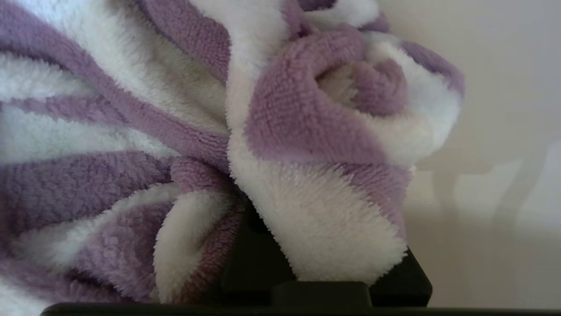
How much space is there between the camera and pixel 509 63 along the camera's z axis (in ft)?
0.41

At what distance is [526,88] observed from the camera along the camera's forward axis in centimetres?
12.8

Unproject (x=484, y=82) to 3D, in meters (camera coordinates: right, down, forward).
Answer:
(0.094, -0.036, 0.130)

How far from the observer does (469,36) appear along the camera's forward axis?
4.83 inches

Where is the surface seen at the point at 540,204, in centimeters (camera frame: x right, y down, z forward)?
(13.1, 2.2, 14.2)

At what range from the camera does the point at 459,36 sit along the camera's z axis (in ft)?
0.40

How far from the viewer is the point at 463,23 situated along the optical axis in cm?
12.1

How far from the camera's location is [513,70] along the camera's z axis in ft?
0.41

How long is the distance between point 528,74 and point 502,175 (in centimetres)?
4.8

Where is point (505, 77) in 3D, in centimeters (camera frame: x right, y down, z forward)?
(10.1, -3.8, 12.7)

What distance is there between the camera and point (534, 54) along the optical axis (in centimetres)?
12.3

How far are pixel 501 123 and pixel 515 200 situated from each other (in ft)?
0.14

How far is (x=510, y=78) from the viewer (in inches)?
5.01

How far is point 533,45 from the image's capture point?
0.400 feet
